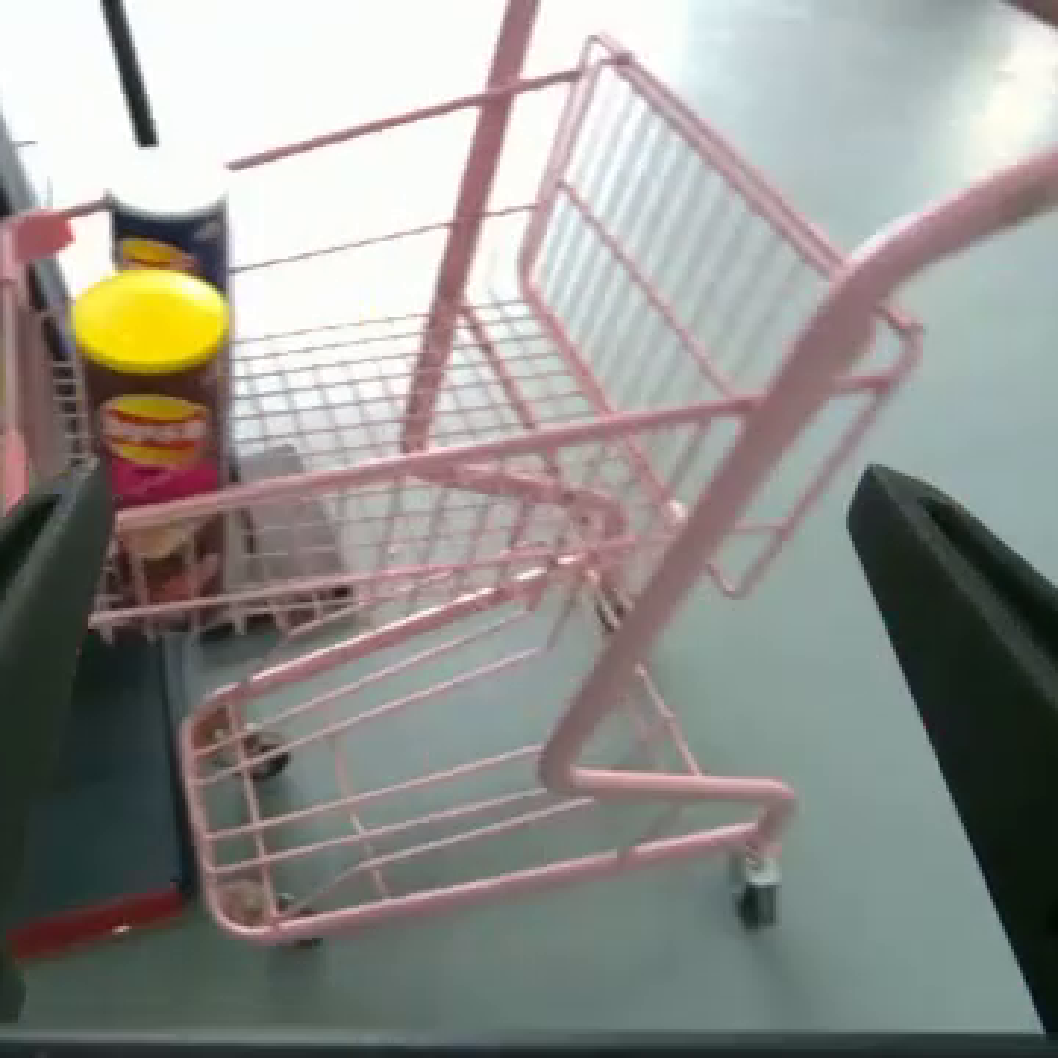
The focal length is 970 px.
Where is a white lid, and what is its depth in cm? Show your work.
Position in the image: (166, 180)
Endpoints: (115, 172), (224, 194)
Size in pixels = √((224 − 115)² + (194 − 172)²) = 111 px
Real size ≈ 5.8 cm
Depth = focal length × real size / size in pixels = 970 × 5.8 / 111 = 50.7 cm
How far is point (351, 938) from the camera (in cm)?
102.3
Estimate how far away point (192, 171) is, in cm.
50.9
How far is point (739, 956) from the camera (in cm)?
101.9
